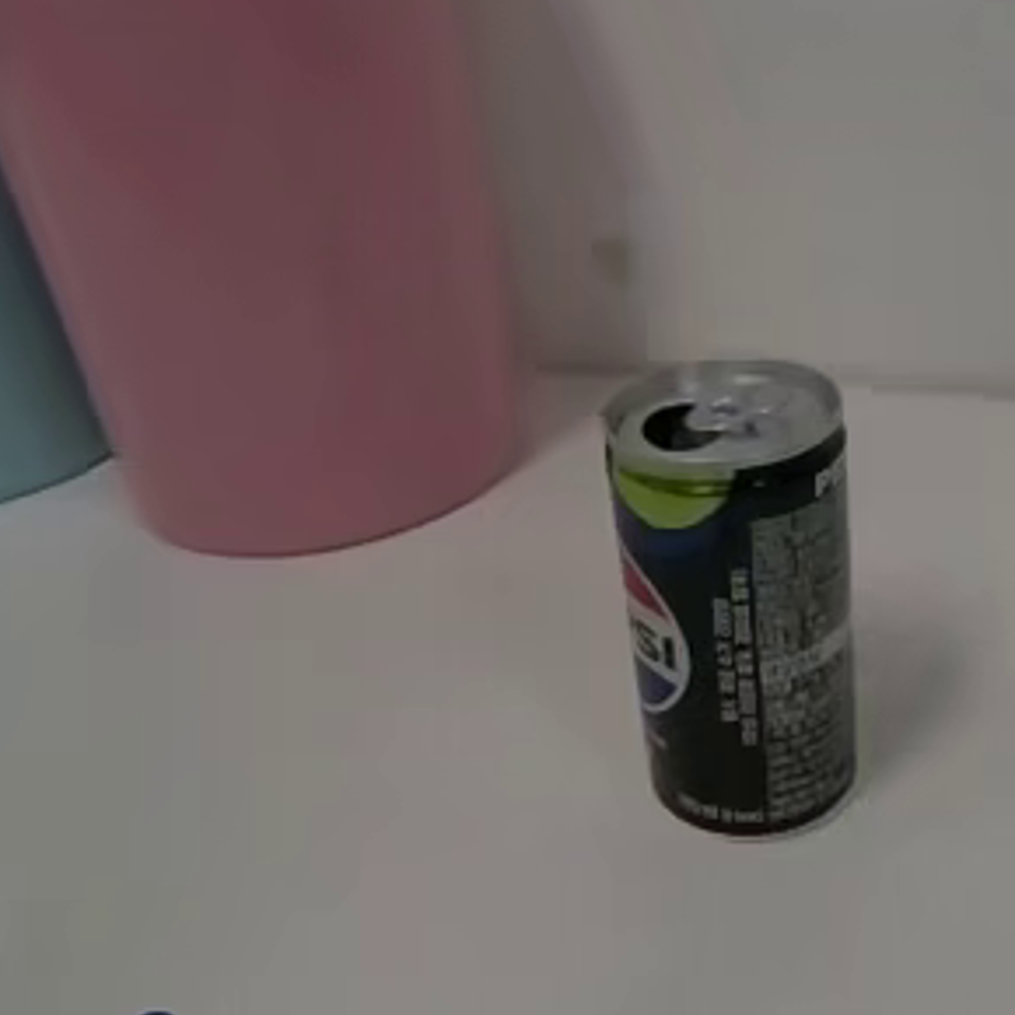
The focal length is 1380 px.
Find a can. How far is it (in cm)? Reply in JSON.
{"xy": [729, 512], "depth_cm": 28.1}
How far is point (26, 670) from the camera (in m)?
0.423
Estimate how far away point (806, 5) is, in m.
0.470
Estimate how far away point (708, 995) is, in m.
0.293
